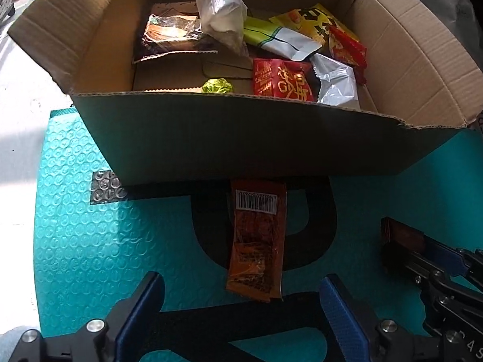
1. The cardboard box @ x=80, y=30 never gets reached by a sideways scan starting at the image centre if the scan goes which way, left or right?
Right
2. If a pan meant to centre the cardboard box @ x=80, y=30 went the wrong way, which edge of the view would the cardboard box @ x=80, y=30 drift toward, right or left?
Left
